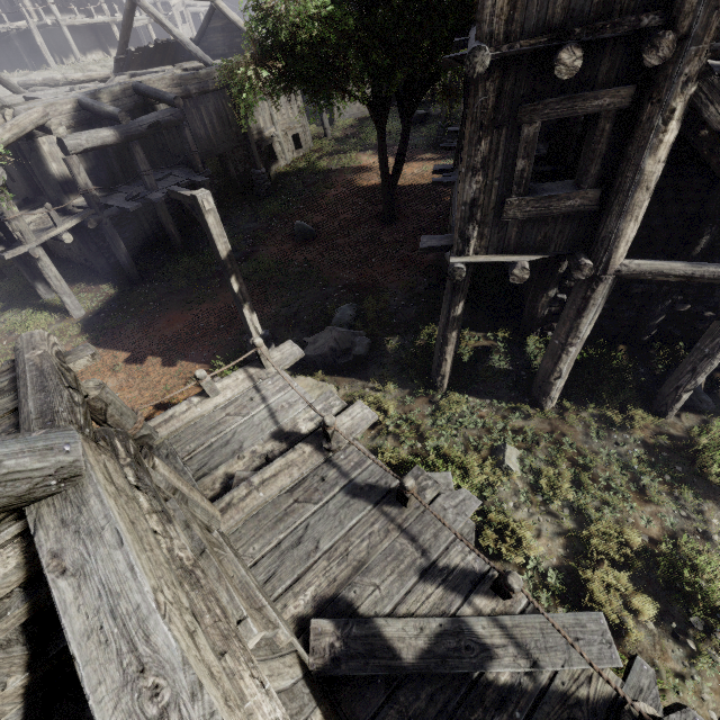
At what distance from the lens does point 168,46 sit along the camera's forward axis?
2138cm

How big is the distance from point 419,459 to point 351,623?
3.66 m

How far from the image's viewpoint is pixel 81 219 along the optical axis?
41.0 feet

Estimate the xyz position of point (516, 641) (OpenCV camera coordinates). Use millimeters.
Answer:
(1731, 3108, 3971)

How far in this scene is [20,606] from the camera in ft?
8.87

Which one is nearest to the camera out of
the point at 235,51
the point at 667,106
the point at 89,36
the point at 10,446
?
the point at 10,446

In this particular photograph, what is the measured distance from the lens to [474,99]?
493 centimetres

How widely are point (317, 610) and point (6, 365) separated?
448 centimetres

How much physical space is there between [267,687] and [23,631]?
2.93m

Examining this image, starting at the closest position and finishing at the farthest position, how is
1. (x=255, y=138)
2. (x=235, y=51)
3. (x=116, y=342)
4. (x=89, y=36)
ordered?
(x=116, y=342), (x=255, y=138), (x=235, y=51), (x=89, y=36)

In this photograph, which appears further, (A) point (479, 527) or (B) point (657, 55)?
(A) point (479, 527)

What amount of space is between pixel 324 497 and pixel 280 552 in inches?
35.7

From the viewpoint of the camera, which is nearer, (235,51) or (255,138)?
(255,138)

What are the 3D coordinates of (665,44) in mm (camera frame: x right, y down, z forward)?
(3424, -3537, 4035)

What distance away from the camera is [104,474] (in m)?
2.41

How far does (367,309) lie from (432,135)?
54.5 ft

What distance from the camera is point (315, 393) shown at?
9000 mm

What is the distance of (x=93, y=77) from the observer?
18438 mm

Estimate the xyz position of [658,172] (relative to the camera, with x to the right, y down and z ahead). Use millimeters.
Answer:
(4074, -2555, 4910)

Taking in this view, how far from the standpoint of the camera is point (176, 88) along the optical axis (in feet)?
52.0

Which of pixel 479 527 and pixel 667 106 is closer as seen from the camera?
pixel 667 106

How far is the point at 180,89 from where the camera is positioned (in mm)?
15969

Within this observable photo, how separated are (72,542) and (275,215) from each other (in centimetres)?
1742
